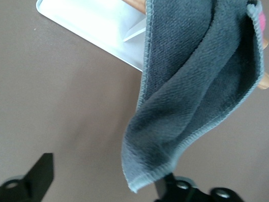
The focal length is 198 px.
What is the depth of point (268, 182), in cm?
34.5
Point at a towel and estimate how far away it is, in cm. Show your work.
Pixel: (197, 78)
Edge pixels: (143, 71), (256, 84)
Apparent span = √((256 − 143)² + (84 − 71)²) = 114 px
Real span ≈ 7.7 cm
Distance = focal length × real span / apparent span = 198 × 7.7 / 114 = 13.4 cm
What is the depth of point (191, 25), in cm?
13.9
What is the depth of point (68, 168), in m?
0.29
